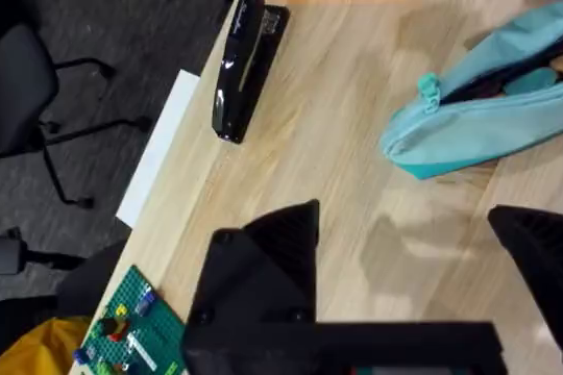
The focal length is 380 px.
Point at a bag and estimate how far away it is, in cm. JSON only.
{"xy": [443, 136], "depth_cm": 32.9}
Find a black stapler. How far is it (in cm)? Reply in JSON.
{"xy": [258, 25], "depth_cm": 46.5}
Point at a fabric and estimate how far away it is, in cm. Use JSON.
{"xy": [38, 354], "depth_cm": 88.5}
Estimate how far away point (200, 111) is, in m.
0.540
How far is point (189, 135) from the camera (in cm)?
54.2
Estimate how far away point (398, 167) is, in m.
0.407
